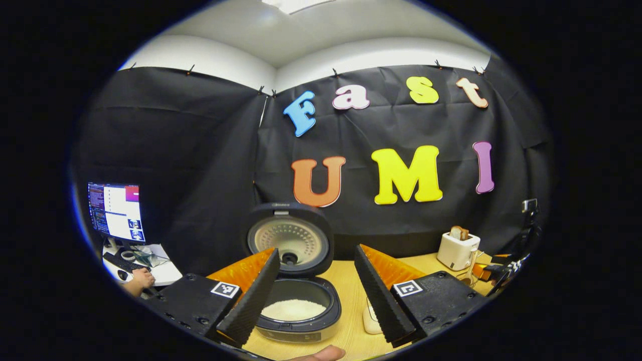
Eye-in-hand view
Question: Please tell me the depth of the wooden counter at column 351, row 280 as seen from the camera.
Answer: 20.0 inches

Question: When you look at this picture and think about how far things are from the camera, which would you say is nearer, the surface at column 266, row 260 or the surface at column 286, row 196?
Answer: The surface at column 266, row 260

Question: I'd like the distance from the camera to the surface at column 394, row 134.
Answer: 26.9 inches

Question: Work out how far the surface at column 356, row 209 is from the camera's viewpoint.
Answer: 29.3 inches

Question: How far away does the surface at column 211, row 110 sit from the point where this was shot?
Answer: 27.7 inches

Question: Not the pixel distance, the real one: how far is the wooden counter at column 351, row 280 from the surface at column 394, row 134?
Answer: 30.1 inches

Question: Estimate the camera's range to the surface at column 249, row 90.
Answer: 36.1 inches

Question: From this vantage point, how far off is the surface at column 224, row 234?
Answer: 29.4 inches

